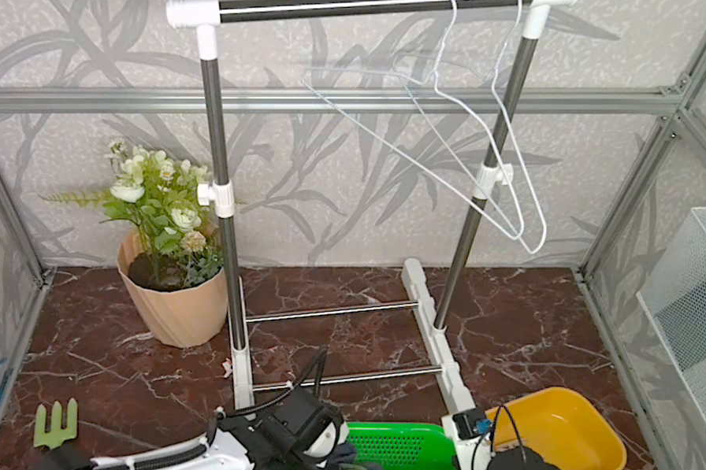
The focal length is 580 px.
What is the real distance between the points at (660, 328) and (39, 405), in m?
1.024
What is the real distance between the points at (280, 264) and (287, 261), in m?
0.020
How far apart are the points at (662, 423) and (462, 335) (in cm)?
38.2
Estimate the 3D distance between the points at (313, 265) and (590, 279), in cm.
60.5
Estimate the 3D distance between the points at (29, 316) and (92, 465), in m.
0.820
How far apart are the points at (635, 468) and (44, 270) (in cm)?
118.6
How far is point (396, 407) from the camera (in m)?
1.022
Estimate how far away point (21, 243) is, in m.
1.177
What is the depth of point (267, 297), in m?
1.189
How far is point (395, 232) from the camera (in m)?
1.207
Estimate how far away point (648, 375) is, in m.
1.093
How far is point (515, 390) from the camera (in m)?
1.047
